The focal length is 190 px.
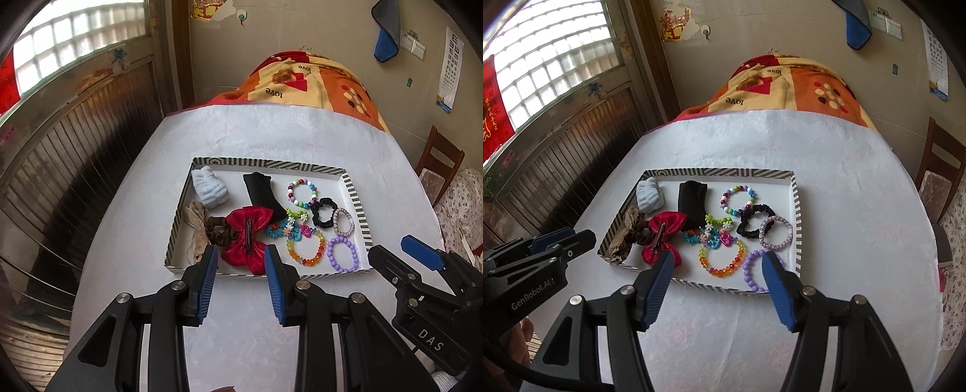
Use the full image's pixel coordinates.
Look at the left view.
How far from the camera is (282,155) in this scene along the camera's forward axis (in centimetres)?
43.2

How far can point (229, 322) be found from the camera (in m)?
0.219

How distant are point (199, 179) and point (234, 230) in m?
0.112

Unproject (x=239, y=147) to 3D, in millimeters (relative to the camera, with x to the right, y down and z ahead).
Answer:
(-5, -133, 438)

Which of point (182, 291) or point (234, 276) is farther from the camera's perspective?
point (234, 276)

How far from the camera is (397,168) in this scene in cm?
42.2

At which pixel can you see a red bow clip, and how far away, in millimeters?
[249,238], 263 millimeters

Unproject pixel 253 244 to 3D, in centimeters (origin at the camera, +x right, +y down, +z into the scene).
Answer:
(1.8, 6.1, 26.5)

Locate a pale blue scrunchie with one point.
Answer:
(208, 188)

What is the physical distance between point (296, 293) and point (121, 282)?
0.956ft

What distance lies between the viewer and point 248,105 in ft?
1.539

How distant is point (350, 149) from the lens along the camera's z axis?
43.5 cm

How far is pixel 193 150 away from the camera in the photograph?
432 mm

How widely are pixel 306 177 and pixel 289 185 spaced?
50mm

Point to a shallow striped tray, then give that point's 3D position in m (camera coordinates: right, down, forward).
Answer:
(354, 192), at (0.227, -0.019, 0.325)

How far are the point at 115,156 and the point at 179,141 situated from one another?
0.208m

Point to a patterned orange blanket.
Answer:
(308,81)

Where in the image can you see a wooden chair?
[441, 162]

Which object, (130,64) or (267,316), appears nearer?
(267,316)

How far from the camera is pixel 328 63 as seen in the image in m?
0.520

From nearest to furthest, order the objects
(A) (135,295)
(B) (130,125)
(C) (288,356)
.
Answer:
1. (C) (288,356)
2. (A) (135,295)
3. (B) (130,125)

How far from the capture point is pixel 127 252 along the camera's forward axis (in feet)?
0.891
